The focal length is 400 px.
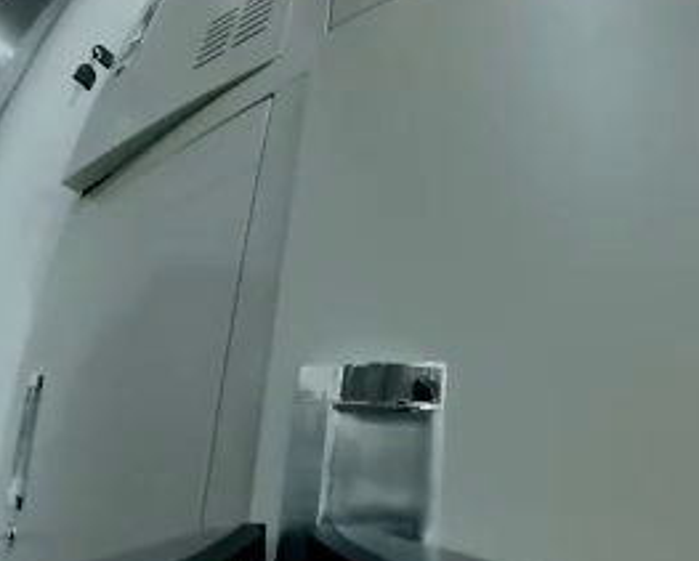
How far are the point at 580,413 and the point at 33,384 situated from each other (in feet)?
1.160

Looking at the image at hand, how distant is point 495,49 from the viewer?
13.7 centimetres

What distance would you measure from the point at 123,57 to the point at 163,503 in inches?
18.01

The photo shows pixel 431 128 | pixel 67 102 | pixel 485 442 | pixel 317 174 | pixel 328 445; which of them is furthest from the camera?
pixel 67 102

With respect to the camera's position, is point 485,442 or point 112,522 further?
point 112,522

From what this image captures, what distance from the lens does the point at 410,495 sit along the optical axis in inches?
4.10

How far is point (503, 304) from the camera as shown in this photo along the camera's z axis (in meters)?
0.103

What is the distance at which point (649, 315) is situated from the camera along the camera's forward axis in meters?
0.083

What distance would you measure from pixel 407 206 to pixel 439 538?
0.100m

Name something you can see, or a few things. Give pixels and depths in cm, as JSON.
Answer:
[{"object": "door handle", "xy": [378, 450], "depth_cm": 10.9}]

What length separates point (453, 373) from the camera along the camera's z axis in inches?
4.30

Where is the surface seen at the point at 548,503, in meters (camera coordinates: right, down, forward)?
(0.046, 0.048, 0.078)

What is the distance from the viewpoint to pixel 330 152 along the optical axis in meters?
0.162

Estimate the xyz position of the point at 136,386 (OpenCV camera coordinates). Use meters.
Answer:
(-0.104, 0.051, 0.175)

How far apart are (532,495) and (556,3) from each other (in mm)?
161

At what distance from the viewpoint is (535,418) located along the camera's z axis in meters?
0.088

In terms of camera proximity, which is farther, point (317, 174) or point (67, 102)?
point (67, 102)

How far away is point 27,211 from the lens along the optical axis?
0.334 meters
